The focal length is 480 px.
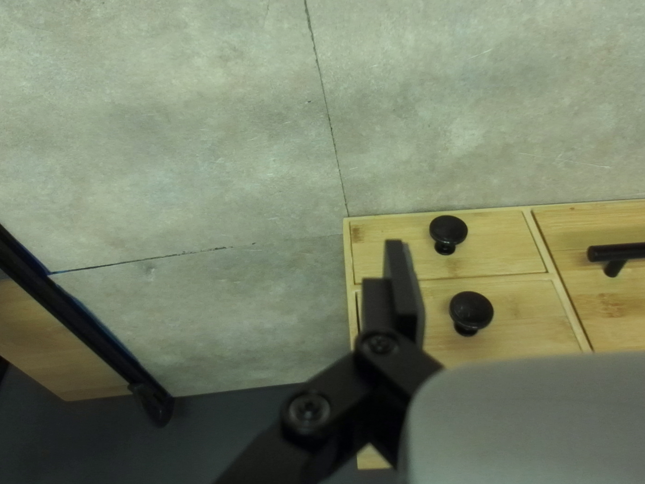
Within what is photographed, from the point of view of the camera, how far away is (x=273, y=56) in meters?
0.322

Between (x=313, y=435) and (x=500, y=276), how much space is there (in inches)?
12.72

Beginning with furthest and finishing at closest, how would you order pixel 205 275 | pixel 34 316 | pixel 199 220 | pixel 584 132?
1. pixel 34 316
2. pixel 205 275
3. pixel 199 220
4. pixel 584 132

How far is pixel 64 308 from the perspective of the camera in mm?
512

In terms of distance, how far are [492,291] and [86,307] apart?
16.73 inches

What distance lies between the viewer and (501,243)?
403 mm

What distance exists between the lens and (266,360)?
64.0 centimetres

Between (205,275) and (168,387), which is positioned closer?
(205,275)

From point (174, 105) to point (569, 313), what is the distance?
0.329m

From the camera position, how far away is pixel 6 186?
40.3cm

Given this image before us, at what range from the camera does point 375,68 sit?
33.0 cm

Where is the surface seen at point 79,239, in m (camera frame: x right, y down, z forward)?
(-0.226, -0.003, 0.453)

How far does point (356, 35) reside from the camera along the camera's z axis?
31.2 cm

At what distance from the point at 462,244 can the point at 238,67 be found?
0.743ft

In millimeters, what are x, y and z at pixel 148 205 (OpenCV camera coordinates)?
(-152, -32, 422)

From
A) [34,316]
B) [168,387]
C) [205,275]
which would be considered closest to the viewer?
[205,275]

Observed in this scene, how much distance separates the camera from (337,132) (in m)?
0.369

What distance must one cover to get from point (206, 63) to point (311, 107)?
7.7cm

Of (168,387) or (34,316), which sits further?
(168,387)

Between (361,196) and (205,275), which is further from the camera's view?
(205,275)

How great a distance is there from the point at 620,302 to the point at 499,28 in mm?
221

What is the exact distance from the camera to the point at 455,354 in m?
0.343

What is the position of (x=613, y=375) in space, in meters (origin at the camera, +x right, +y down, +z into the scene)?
(0.047, 0.022, 0.076)
